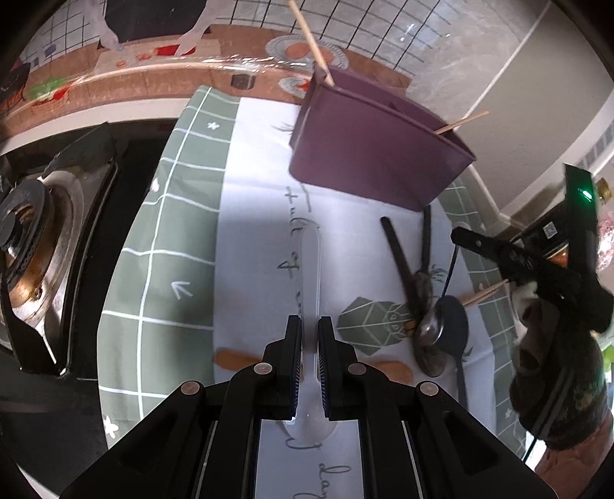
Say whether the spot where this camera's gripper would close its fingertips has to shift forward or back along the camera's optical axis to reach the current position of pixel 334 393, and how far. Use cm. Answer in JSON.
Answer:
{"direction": "back", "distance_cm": 6.0}

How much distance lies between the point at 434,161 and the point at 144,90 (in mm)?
394

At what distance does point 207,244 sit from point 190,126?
0.479ft

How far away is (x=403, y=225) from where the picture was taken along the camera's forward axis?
0.829ft

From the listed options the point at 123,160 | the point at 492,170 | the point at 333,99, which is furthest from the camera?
the point at 492,170

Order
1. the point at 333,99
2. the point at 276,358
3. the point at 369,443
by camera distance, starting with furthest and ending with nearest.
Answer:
the point at 333,99 > the point at 276,358 > the point at 369,443

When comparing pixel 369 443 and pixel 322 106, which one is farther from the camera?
pixel 322 106

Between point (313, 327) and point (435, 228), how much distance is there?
0.239 m

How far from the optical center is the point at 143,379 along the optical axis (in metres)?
0.101

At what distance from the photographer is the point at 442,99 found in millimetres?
294

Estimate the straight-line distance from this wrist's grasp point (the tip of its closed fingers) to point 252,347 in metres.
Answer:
0.047

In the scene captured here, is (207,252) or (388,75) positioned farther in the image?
(388,75)

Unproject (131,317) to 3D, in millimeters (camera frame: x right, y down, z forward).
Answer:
(-107, 35, 111)

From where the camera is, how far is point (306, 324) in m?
0.117

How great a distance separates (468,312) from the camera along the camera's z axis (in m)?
0.230

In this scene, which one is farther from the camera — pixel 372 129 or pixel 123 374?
pixel 372 129

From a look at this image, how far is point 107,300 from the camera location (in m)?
0.107

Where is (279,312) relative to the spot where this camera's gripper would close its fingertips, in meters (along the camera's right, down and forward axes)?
(-0.020, 0.003, 0.035)

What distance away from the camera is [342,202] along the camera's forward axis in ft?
0.771

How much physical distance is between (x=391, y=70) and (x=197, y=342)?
41.0 cm

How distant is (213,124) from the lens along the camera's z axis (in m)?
0.222

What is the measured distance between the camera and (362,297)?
19.4 centimetres

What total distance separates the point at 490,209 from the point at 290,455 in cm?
40.7

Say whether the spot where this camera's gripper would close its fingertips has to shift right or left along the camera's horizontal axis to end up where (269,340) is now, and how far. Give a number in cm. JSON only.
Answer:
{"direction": "left", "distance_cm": 2.6}

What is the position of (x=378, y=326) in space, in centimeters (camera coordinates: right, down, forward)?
(5.9, 5.6, 18.6)

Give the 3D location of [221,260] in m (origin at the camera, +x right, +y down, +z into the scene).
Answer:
(-0.063, 0.001, 0.166)

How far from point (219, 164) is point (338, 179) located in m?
0.117
